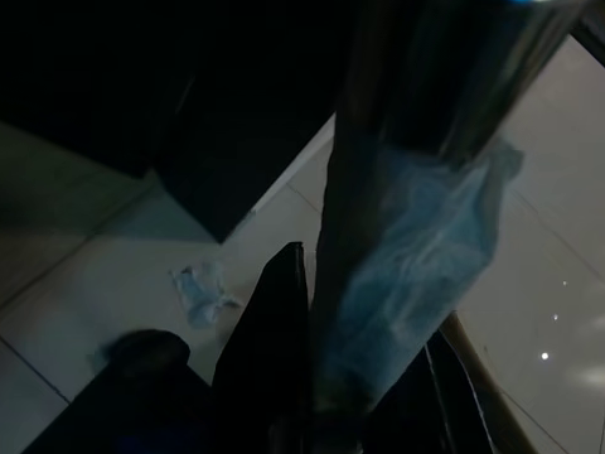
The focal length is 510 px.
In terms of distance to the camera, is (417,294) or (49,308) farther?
(49,308)

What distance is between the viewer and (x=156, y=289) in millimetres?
722

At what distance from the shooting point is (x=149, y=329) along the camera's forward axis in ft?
2.249

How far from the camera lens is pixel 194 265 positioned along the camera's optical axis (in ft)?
2.522

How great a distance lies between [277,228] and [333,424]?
31.68 inches

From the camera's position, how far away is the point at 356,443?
0.240 feet

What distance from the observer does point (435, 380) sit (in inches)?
2.74

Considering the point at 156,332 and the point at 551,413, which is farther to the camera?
the point at 551,413

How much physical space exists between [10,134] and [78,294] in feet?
1.058

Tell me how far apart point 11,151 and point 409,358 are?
876mm

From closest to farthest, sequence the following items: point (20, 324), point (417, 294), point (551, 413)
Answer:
point (417, 294)
point (20, 324)
point (551, 413)

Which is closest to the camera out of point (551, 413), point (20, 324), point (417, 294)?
point (417, 294)

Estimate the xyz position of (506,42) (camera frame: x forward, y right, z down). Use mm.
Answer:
(45, 19, -17)

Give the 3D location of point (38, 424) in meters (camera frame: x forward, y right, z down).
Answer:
(0.581, -0.308, 0.230)

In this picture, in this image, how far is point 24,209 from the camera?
0.725 metres

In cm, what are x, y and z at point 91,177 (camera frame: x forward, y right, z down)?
(78.8, -33.5, -7.9)

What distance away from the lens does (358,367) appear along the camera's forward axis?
6.2cm

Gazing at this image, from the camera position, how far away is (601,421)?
1.055 metres

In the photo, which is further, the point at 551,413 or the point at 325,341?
the point at 551,413

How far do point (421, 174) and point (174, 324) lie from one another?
694 millimetres

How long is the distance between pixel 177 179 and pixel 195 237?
100 millimetres

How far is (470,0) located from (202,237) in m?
0.778

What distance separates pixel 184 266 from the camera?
2.499ft
